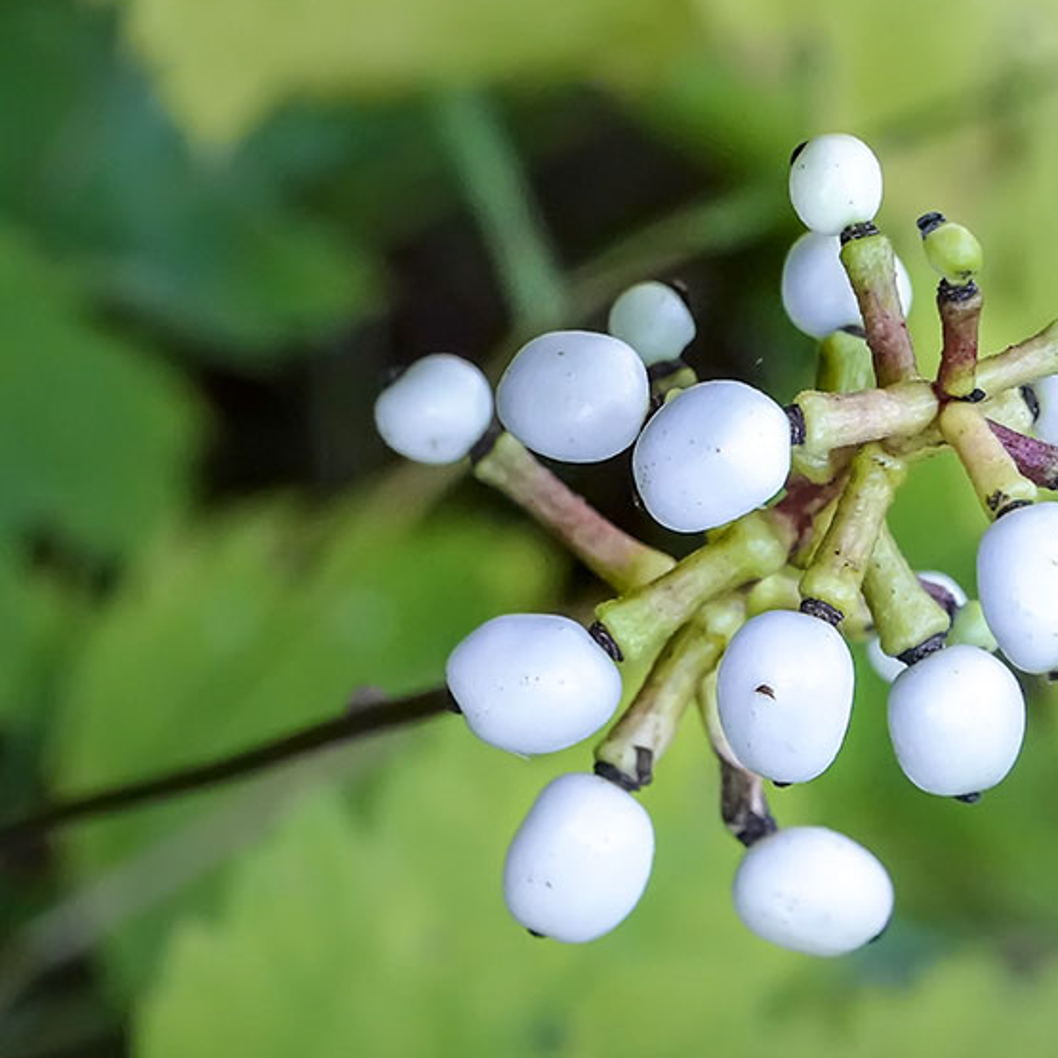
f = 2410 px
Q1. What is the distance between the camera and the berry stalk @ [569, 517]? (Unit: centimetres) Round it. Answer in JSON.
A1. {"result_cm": 14}

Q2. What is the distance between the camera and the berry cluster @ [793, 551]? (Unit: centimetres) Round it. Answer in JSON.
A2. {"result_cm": 13}

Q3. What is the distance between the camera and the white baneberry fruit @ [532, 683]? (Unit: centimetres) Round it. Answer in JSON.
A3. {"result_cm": 12}

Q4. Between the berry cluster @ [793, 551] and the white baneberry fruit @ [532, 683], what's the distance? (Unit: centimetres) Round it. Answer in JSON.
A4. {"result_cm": 2}

